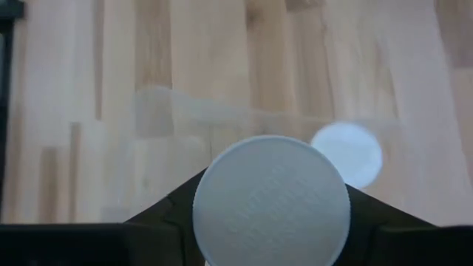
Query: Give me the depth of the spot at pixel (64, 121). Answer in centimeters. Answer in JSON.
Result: {"answer_cm": 29.0}
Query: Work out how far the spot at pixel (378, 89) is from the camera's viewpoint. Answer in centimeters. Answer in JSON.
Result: {"answer_cm": 22.0}
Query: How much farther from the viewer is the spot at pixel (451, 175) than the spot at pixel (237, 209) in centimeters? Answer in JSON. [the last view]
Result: {"answer_cm": 13.2}
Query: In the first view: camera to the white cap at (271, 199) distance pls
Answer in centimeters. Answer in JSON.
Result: {"answer_cm": 6.7}
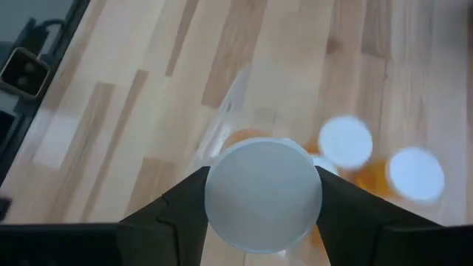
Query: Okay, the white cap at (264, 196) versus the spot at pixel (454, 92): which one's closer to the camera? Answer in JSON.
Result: {"answer": "white cap at (264, 196)"}
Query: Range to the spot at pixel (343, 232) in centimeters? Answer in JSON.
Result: {"answer_cm": 7.5}
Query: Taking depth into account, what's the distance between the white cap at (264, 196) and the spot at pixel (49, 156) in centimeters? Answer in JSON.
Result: {"answer_cm": 28.2}
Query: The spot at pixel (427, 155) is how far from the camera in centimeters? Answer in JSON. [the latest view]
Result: {"answer_cm": 19.8}
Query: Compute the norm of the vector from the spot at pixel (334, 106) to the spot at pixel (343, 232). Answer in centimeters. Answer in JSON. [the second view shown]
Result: {"answer_cm": 23.3}
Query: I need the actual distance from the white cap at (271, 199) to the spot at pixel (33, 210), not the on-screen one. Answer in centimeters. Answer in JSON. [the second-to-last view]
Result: {"answer_cm": 33.7}
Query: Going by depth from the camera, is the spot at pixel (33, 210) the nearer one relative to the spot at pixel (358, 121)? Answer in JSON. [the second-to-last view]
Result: {"answer": false}
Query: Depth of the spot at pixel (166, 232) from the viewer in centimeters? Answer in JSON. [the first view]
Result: {"answer_cm": 5.0}
